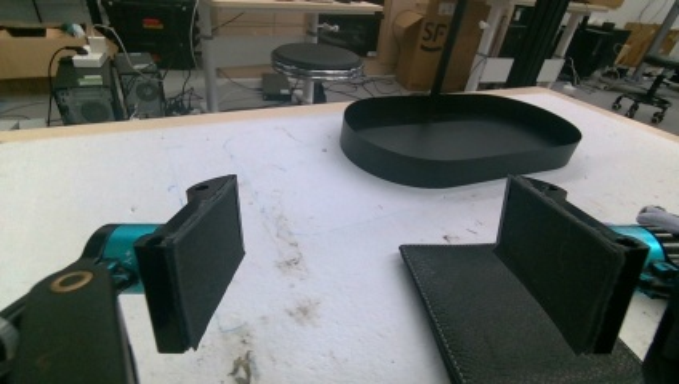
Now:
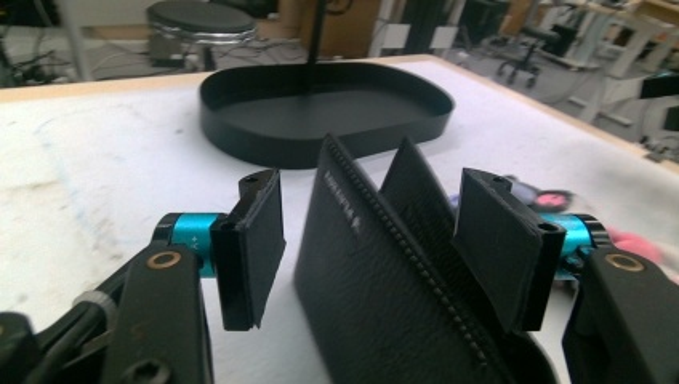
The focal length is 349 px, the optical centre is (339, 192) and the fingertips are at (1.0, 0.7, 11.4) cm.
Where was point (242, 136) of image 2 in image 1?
[383, 155]
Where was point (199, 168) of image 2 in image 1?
[346, 181]
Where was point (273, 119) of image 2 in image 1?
[401, 143]
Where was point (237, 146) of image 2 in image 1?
[376, 164]
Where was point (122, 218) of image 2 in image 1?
[293, 215]
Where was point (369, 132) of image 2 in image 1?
[491, 157]
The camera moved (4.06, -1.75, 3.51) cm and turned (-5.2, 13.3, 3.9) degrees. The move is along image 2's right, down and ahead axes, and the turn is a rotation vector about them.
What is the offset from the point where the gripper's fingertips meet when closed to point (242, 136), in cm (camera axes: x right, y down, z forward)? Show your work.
Match in image 1: (383, 155)
Lens distortion: small
Corrected for the turn = (383, 155) rotated by (5.2, -13.3, -3.9) degrees = (298, 122)
Shift in x = 298 - 242 = 56 px
Pixels from centre = 298 - 339 = -41 px
Depth = (focal length * move right - pixels from centre * move ahead) / shift = (349 * 4.06 - (-41) * 3.51) / 56 = (1416.94 - (-143.91)) / 56 = 1560.85 / 56 = 27.9 cm
Right of the camera = (x - centre x) * depth / focal length = (242 - 339) * 27.9 / 349 = -7.8 cm
Down from the camera = (y - centre y) * depth / focal length = (136 - 192) * 27.9 / 349 = -4.5 cm
From the fingertips = (right, down, depth) - fingertips = (-7.8, -4.5, 27.9) - (1.0, 0.7, 11.4) = (-8.8, -5.2, 16.5) cm
Would closing now pinch that exact spot? no
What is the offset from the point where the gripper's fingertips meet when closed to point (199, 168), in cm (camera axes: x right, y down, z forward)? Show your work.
Match in image 1: (346, 181)
Lens distortion: small
Corrected for the turn = (346, 181) rotated by (5.2, -13.3, -3.9) degrees = (262, 151)
Shift in x = 262 - 199 = 63 px
Pixels from centre = 262 - 339 = -77 px
Depth = (focal length * move right - pixels from centre * move ahead) / shift = (349 * 4.06 - (-77) * 3.51) / 63 = (1416.94 - (-270.27)) / 63 = 1687.21 / 63 = 26.8 cm
Right of the camera = (x - centre x) * depth / focal length = (199 - 339) * 26.8 / 349 = -10.8 cm
Down from the camera = (y - centre y) * depth / focal length = (168 - 192) * 26.8 / 349 = -1.8 cm
From the fingertips = (right, down, depth) - fingertips = (-10.8, -1.8, 26.8) - (1.0, 0.7, 11.4) = (-11.8, -2.5, 15.4) cm
Would closing now pinch that exact spot? no
